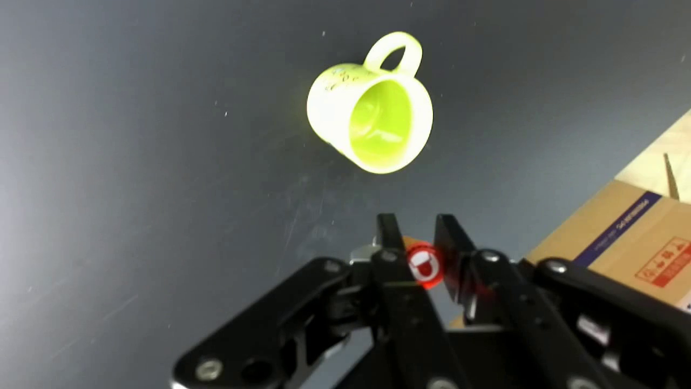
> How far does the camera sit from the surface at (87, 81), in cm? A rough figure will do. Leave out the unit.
32
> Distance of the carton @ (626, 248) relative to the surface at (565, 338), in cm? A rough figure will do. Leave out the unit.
170
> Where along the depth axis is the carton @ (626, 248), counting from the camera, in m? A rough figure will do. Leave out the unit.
1.46
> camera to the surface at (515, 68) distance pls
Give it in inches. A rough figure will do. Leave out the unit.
20
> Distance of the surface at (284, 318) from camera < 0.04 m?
no
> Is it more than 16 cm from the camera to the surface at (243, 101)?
yes
